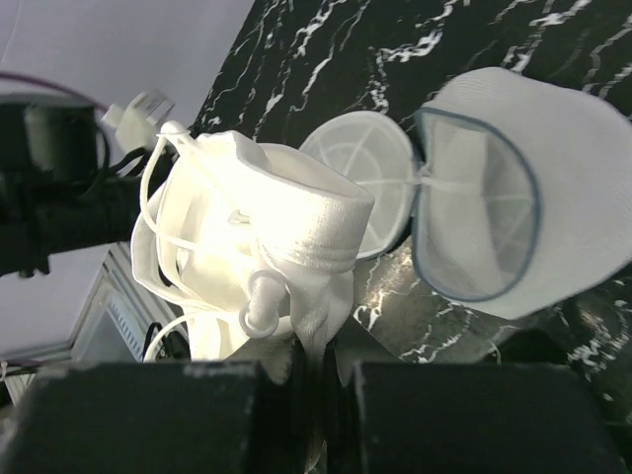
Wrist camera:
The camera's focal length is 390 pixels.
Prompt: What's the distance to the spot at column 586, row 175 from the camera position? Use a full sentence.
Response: Seen from the camera, the spot at column 586, row 175 lies at a depth of 11.4 in.

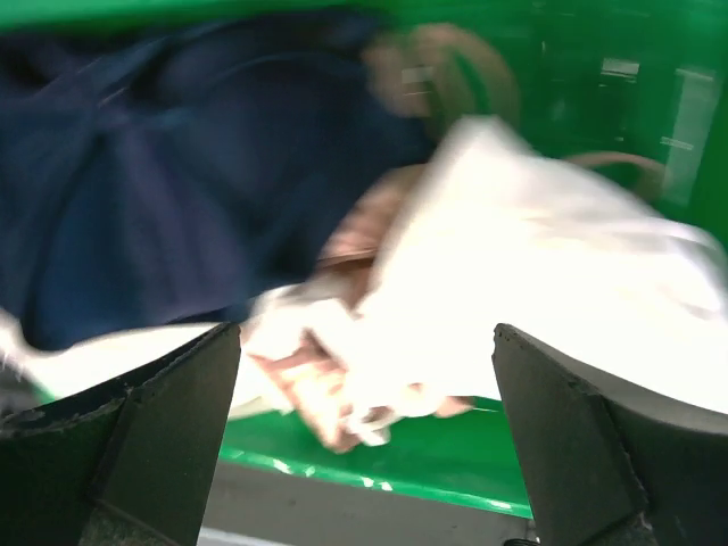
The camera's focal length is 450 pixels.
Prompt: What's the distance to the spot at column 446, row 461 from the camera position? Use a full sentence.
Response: Seen from the camera, the spot at column 446, row 461 lies at a depth of 9.6 in.

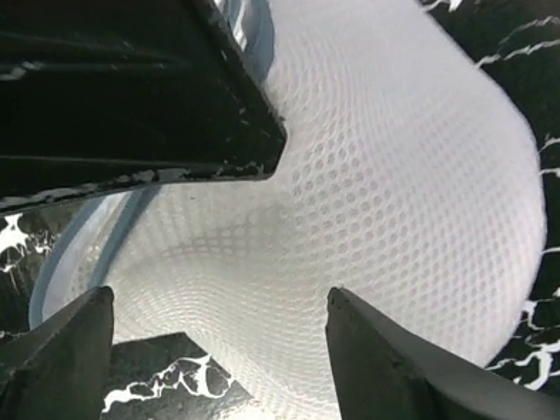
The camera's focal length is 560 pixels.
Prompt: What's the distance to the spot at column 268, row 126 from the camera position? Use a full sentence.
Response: Seen from the camera, the spot at column 268, row 126 lies at a depth of 4.8 in.

